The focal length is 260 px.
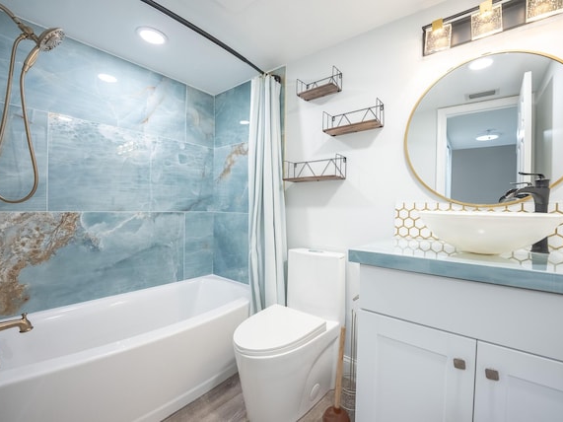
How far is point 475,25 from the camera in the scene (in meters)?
1.34

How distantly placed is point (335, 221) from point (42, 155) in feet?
6.55

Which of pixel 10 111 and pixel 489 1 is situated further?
pixel 10 111

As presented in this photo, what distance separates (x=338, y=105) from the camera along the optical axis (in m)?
1.87

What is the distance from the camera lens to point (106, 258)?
2013 mm

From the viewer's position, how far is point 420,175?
1.52 metres

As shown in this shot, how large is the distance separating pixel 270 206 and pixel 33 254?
155 cm

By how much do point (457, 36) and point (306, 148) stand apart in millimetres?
1105

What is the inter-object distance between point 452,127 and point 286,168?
1.18 meters

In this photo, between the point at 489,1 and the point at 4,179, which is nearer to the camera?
the point at 489,1

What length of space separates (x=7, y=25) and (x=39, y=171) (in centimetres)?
87

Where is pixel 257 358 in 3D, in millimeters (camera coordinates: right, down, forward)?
(-110, 703, 1254)

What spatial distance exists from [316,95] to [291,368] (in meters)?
1.75

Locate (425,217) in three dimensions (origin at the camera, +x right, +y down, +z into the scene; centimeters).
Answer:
(60, 3, 108)

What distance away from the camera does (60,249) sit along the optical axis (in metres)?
1.81

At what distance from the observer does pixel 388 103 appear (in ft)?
5.38

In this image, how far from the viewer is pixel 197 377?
1.62 m

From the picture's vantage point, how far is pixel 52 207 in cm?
179

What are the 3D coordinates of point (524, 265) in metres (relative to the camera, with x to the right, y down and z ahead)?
(0.81, 0.18, 0.85)

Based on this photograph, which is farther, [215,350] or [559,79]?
[215,350]

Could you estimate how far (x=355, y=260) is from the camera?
1.12 meters
